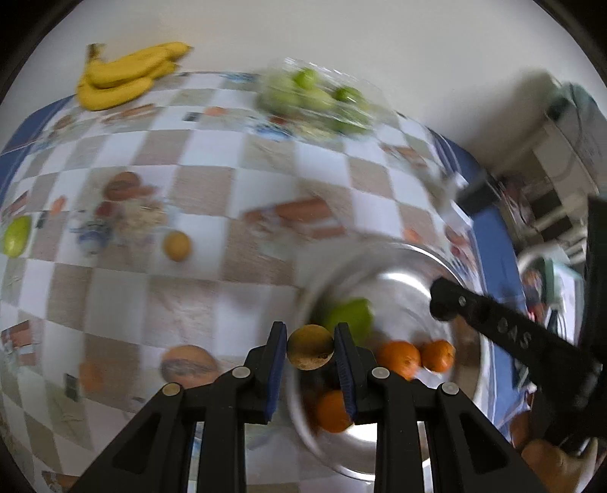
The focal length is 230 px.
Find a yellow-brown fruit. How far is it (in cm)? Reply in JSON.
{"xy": [310, 346], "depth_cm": 11.9}
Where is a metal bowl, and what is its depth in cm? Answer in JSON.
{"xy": [398, 254], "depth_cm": 22.0}
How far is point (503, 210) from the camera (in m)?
0.413
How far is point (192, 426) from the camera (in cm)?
6.2
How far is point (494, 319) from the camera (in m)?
0.077
